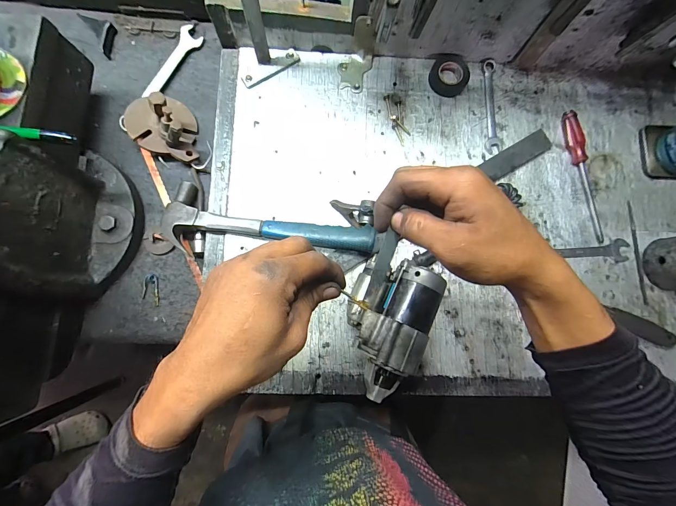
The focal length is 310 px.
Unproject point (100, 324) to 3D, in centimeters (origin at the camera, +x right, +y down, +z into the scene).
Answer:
(-38.4, 11.5, 49.4)

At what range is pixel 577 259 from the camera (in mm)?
530

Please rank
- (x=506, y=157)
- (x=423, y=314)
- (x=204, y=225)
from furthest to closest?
(x=506, y=157) > (x=204, y=225) > (x=423, y=314)

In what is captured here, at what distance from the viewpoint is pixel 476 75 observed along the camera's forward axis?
1.841 ft

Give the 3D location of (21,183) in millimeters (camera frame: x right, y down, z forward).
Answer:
(-369, -81, 356)

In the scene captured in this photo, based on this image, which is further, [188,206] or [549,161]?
[549,161]

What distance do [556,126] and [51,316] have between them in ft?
2.84

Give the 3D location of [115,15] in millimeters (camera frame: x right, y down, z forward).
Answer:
(-404, -432, 556)

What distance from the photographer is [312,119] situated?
532mm

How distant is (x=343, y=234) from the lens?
1.529 feet

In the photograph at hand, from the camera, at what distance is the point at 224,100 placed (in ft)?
1.74

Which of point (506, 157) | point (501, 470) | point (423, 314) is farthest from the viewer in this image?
point (501, 470)

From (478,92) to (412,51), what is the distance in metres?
0.14

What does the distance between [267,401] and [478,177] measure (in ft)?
1.83

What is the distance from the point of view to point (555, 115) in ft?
1.84

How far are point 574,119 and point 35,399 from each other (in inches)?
37.07

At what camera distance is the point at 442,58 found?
0.55 meters

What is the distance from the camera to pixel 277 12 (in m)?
0.47

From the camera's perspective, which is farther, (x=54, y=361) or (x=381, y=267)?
(x=54, y=361)

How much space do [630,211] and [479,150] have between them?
0.963 ft

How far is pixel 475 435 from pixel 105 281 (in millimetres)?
1533

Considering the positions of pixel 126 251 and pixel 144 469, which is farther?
pixel 126 251

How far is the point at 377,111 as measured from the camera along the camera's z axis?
53.9 cm
